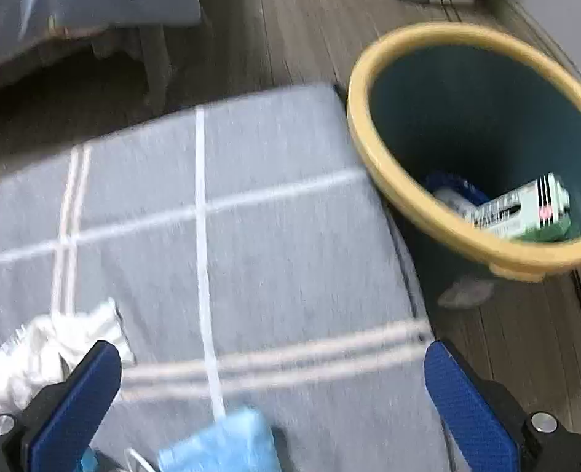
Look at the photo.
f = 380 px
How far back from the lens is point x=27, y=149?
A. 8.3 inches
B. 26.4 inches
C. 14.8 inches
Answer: B.
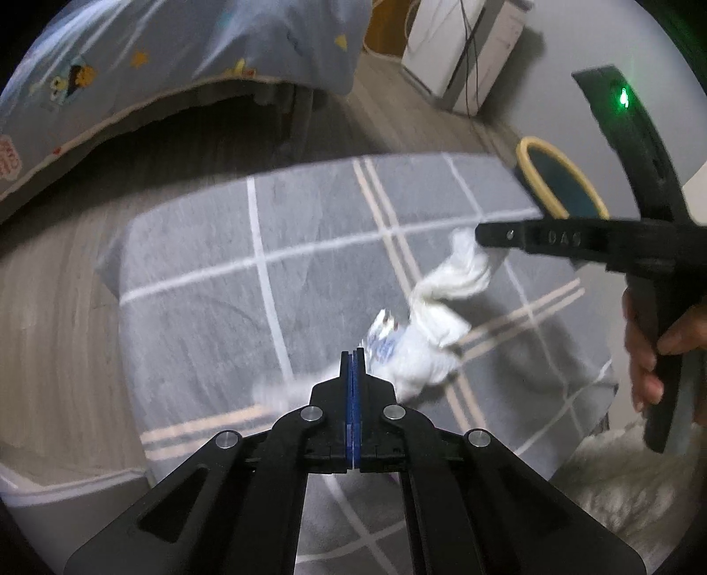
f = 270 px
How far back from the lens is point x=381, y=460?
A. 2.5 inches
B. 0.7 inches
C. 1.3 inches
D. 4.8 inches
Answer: A.
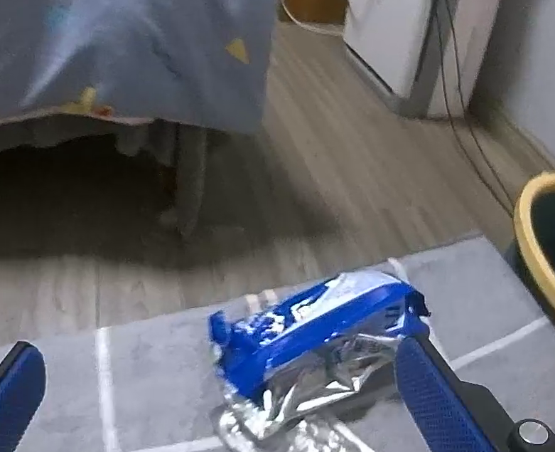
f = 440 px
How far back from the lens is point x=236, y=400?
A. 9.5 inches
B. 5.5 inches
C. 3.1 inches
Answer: A.
